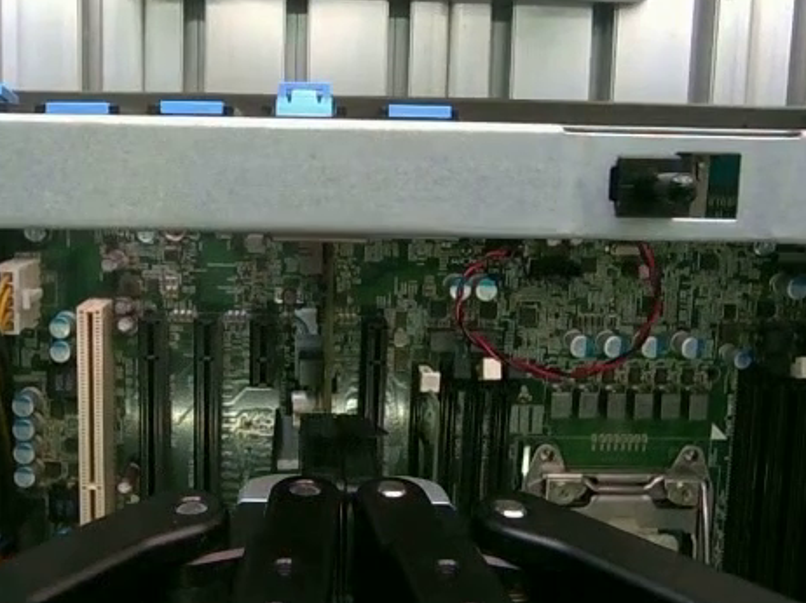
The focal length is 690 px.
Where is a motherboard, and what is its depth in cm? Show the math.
Position in the image: (238, 337)
Edges: (17, 388), (737, 404)
Size in pixels = √((737 - 17)² + (404 - 388)²) = 720 px
Real size ≈ 27.3 cm
Depth = focal length × real size / size in pixels = 690 × 27.3 / 720 = 26.2 cm
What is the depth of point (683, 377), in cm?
25.6
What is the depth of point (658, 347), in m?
0.25
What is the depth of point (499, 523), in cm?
9.7
